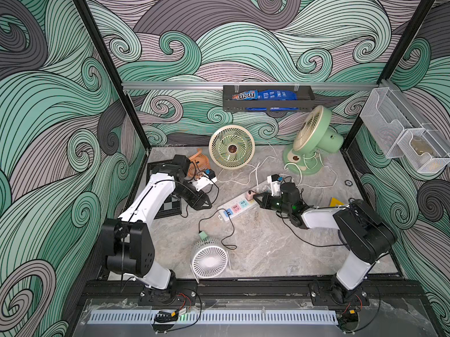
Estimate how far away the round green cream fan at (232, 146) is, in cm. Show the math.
Opposite edges: (216, 162), (247, 131)
Actual span ≈ 22.6 cm
Apparent span = √((247 - 216)² + (162 - 131)²) = 44 px
Focal length ≈ 210 px
Depth = focal length × actual span / apparent span = 210 × 22.6 / 44 = 107.9 cm
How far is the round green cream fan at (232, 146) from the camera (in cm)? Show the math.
Opposite edges: (216, 131), (247, 162)
Actual span ≈ 22.8 cm
Apparent span = √((247 - 216)² + (162 - 131)²) = 44 px
Depth = focal length × actual span / apparent span = 210 × 22.8 / 44 = 108.8 cm
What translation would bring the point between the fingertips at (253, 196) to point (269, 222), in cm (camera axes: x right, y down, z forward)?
7.0, 11.8, 0.8
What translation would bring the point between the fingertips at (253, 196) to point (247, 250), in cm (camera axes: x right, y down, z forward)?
-3.0, 21.2, -6.9
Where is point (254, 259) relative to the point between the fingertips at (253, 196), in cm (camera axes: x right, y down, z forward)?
-0.6, 23.7, -9.2
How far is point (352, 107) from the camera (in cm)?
107.9
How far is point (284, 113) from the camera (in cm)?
111.6
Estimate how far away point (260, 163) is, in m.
1.140
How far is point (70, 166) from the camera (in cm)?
70.1
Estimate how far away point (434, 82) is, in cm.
70.7
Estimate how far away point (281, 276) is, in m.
0.802
